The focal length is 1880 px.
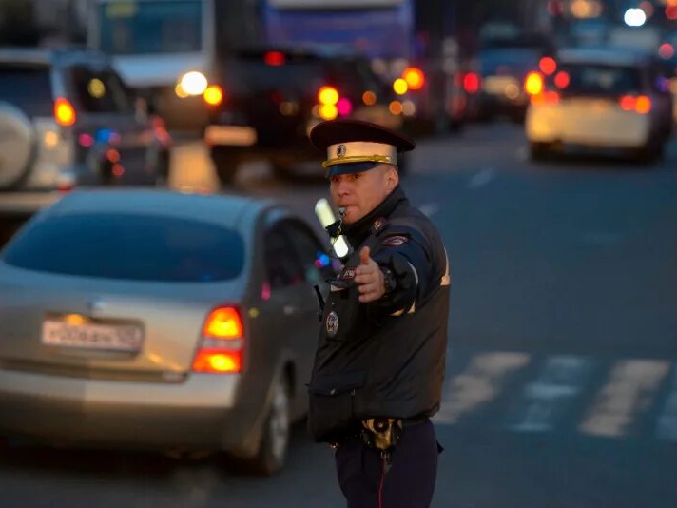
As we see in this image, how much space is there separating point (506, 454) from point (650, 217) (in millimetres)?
13417

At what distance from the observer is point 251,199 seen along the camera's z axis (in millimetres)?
9731

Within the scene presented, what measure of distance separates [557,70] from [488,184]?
5722mm

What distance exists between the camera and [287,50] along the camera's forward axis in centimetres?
2529

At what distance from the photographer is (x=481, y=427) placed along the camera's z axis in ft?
33.3

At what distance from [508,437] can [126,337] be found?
2.53 meters

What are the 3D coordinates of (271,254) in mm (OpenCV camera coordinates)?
(-329, 2, 9217)

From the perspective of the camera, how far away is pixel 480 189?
25531mm

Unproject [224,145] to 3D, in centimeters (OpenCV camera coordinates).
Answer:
(-154, -148, 2550)

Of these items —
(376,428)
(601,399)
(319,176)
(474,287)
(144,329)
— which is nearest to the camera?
(376,428)

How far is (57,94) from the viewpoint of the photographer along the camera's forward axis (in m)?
16.3

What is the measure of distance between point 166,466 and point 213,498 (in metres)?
0.75

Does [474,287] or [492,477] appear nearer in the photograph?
[492,477]

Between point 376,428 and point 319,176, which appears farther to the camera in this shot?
point 319,176

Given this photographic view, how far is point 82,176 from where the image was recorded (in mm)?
16265

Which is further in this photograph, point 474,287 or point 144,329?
point 474,287

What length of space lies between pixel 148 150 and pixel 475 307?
4.69 metres

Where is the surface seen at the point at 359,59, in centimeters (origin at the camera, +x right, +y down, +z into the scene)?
(30, -275, 2655)

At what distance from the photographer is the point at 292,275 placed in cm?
942

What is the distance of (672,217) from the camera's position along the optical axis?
22562mm

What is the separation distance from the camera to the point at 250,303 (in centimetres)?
853

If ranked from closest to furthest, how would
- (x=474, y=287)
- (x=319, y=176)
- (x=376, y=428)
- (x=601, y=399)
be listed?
1. (x=376, y=428)
2. (x=601, y=399)
3. (x=474, y=287)
4. (x=319, y=176)

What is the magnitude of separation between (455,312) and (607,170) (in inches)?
640
